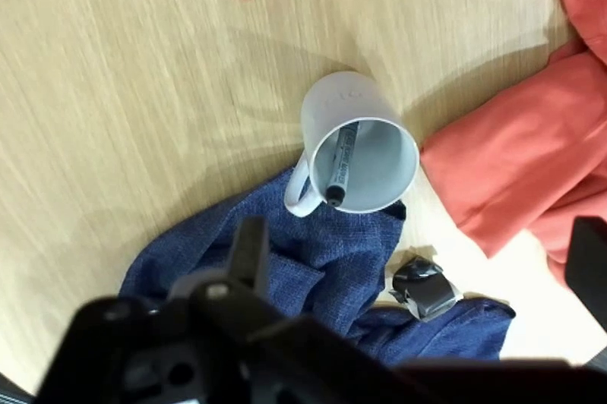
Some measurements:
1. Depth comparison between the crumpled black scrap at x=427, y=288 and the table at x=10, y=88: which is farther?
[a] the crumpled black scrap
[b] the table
[a] the crumpled black scrap
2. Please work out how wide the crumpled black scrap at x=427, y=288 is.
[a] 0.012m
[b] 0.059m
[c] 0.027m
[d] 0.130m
[b] 0.059m
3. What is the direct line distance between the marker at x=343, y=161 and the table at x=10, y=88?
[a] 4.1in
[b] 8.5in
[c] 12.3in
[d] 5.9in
[c] 12.3in
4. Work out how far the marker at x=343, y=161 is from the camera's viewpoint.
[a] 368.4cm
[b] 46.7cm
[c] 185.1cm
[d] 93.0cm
[b] 46.7cm
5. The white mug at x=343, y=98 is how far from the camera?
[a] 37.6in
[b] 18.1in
[b] 18.1in
